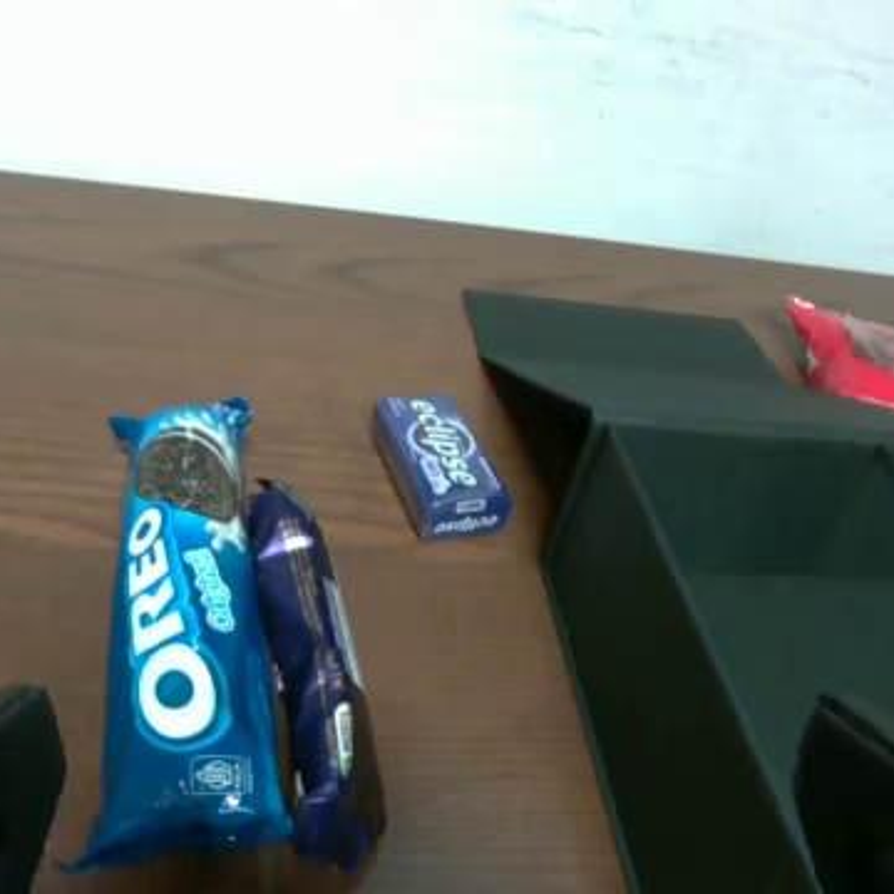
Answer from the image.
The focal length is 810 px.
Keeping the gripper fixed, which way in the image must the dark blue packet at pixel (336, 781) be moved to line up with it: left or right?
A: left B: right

B: right

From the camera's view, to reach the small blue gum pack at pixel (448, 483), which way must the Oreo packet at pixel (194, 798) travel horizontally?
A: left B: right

B: right

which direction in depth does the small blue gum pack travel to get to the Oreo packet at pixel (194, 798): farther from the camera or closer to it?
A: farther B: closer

B: closer

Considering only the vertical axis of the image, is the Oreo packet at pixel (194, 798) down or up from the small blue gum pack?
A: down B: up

A: down

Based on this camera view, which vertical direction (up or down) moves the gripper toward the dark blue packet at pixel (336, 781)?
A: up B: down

B: down

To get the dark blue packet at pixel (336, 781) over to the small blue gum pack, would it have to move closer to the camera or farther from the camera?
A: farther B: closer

A: farther

